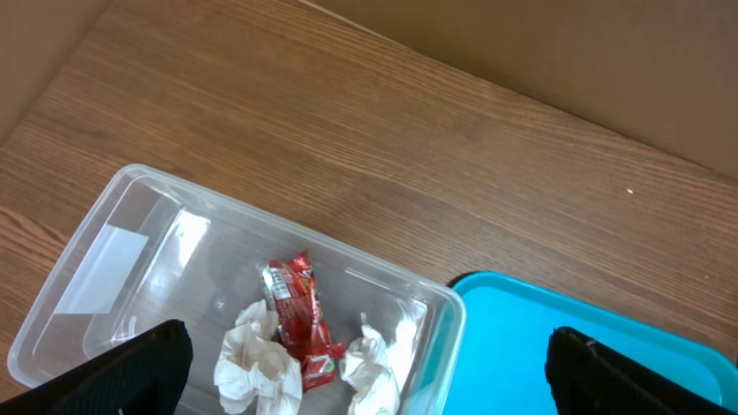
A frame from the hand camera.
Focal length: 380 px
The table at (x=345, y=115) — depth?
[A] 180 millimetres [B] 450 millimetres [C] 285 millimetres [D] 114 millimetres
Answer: B
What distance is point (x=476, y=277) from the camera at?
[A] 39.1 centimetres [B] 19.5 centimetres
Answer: A
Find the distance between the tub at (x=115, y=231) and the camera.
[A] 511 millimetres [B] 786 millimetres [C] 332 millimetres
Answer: C
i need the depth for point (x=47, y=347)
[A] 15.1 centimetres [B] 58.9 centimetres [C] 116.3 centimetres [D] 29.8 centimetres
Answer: D
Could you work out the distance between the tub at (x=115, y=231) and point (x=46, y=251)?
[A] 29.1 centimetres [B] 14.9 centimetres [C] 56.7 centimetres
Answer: B
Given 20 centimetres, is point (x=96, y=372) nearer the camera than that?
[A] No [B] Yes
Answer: B
